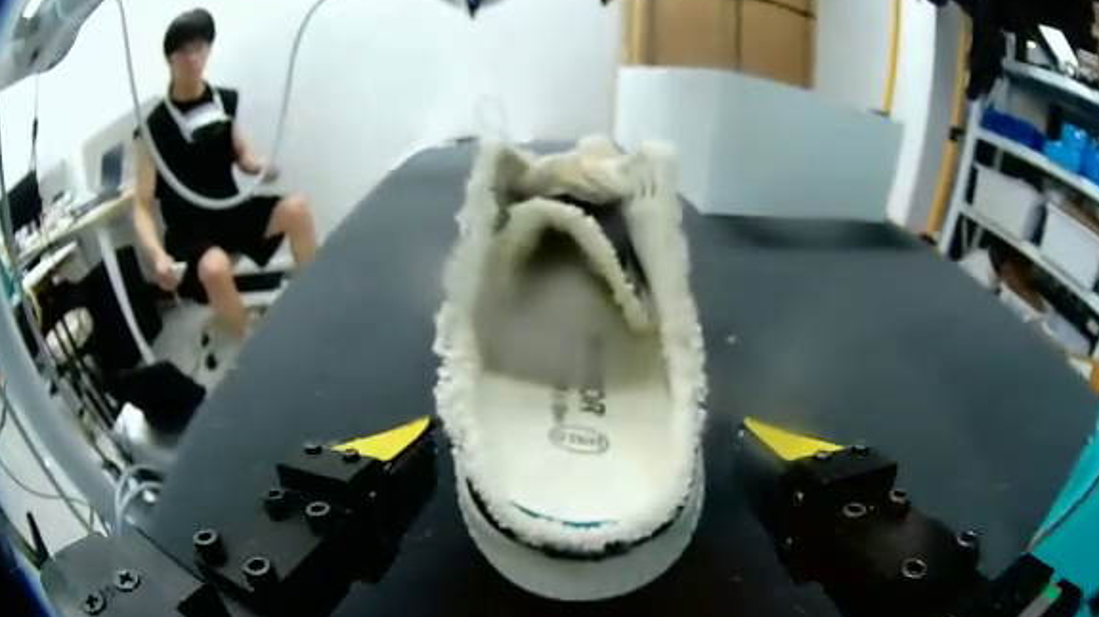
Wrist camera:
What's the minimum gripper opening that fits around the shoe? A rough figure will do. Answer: 8 centimeters
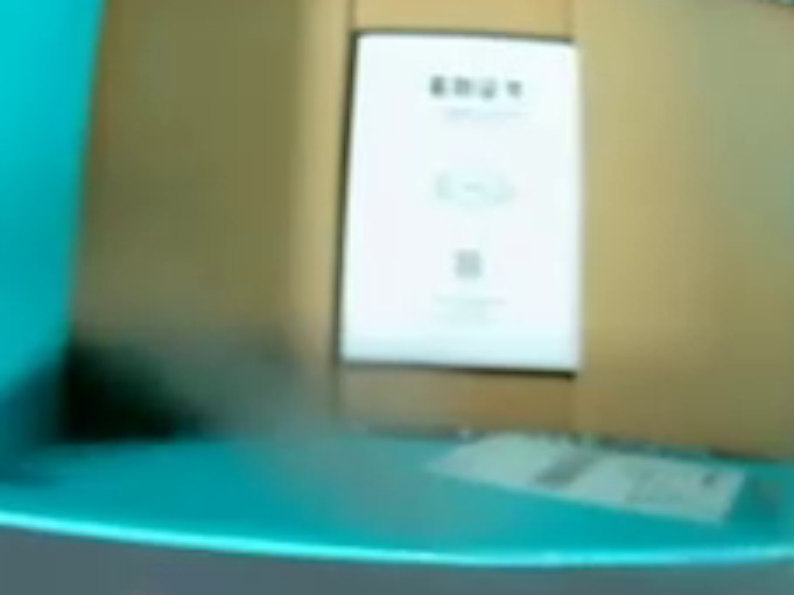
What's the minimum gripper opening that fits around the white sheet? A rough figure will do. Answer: 11 centimeters
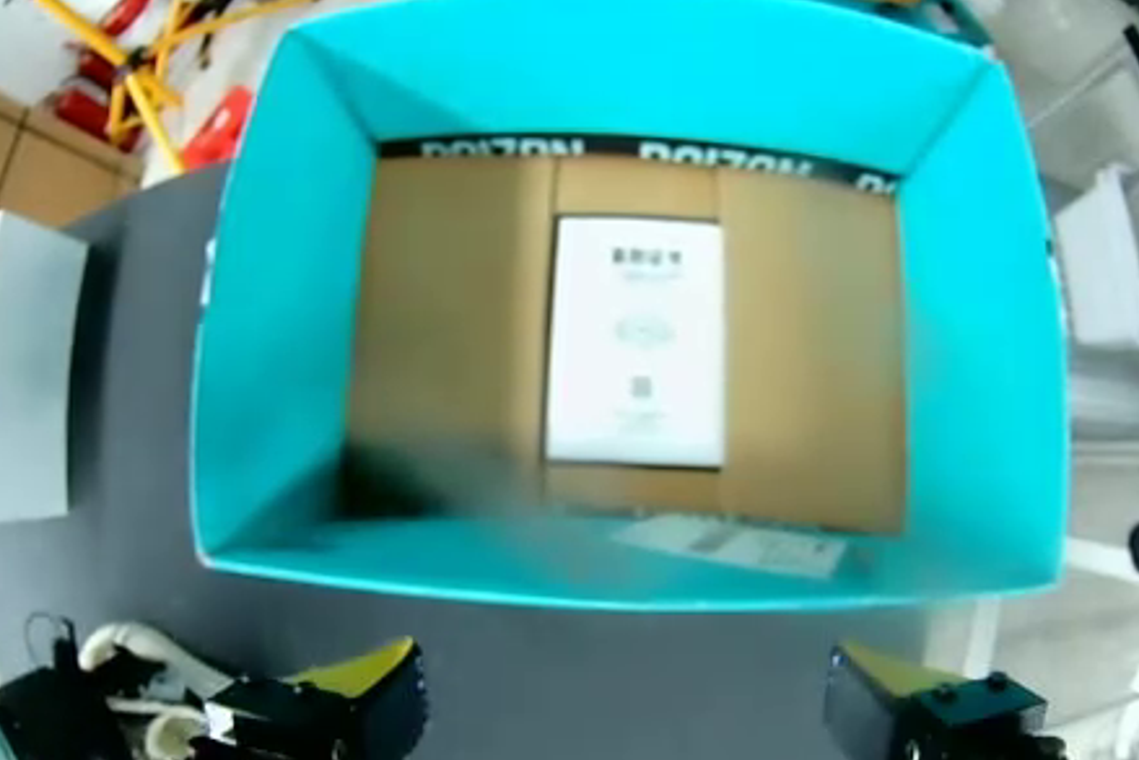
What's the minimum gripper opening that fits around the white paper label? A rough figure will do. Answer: 11 centimeters
